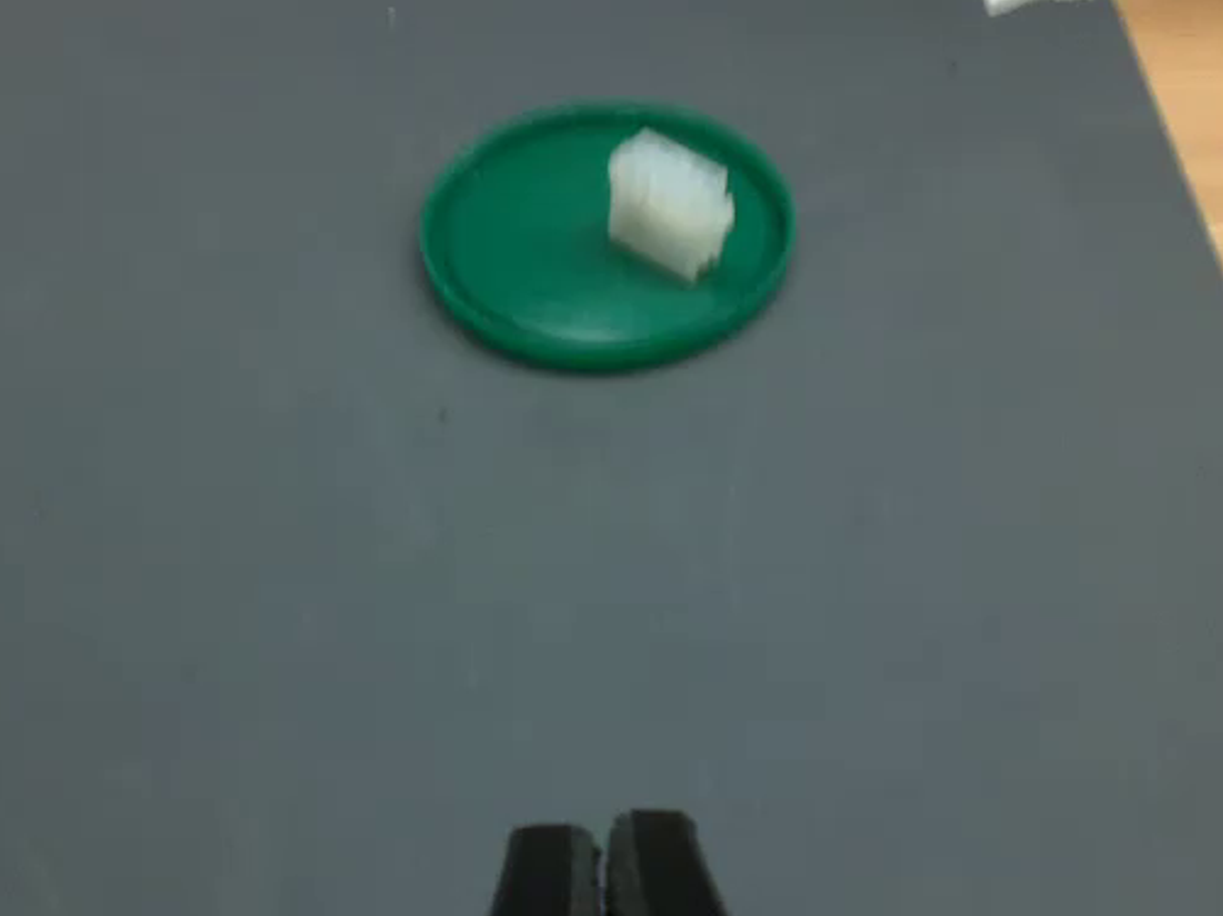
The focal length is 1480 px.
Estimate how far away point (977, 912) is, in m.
0.25
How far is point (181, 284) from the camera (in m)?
0.35
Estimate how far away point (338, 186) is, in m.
0.37
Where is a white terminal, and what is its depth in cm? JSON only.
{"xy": [670, 206], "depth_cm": 33.3}
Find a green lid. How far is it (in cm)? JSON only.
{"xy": [523, 267], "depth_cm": 34.6}
